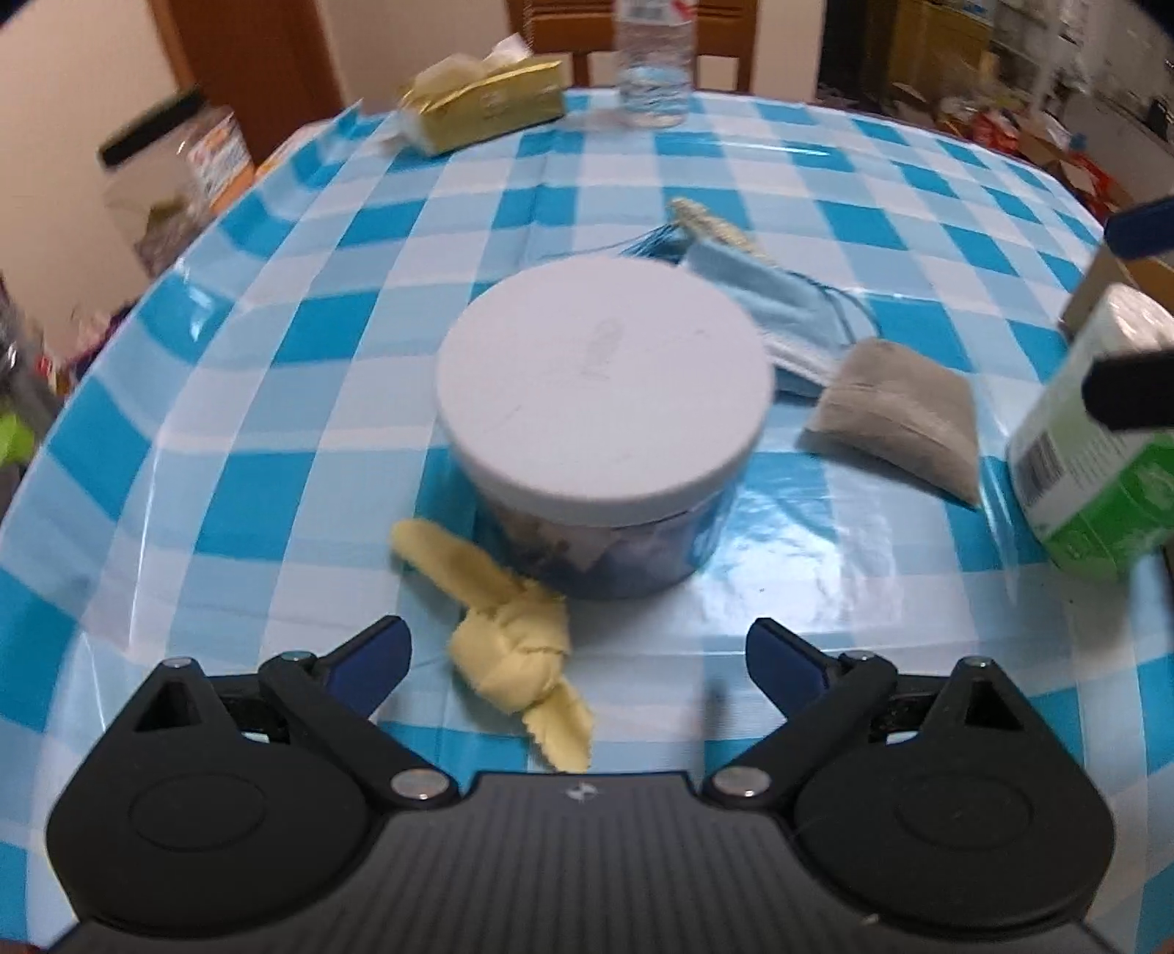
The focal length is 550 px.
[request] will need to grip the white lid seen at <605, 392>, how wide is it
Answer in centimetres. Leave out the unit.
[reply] 9.3
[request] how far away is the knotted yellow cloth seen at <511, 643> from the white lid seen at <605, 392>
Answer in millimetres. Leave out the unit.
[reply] 78
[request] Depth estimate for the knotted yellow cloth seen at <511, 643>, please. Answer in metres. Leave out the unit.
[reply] 0.157
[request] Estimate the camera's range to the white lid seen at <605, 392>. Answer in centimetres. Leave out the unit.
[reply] 14.5
